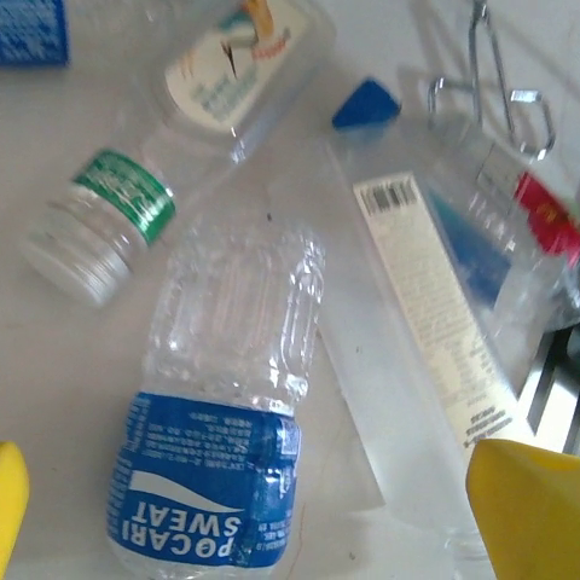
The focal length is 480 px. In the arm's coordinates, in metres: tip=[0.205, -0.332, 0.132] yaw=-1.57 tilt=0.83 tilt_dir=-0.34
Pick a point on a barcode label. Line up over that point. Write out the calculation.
Barcode label: at (444, 328)
Spot straight below the gripper: (184, 459)
Offset right in the picture ≈ 0.104 m
Offset up in the picture ≈ 0.048 m
Picture right, in the arm's axes = (cos(yaw), sin(yaw)) = (cos(-1.57), sin(-1.57)) = (0.001, -1.000)
Picture up, in the arm's axes = (-sin(yaw), cos(yaw)) = (1.000, 0.001)
Move = offset right × picture right + offset up × picture up = 0.104 × (0.001, -1.000) + 0.048 × (1.000, 0.001) = (0.048, -0.104) m
Target = tip + move = (0.205, -0.332) + (0.048, -0.104) = (0.253, -0.436) m
Distance to move = √(0.048² + (-0.104)²) = 0.115 m
Already lined up (within 0.02 m)? 0.115 ≥ 0.02, so no
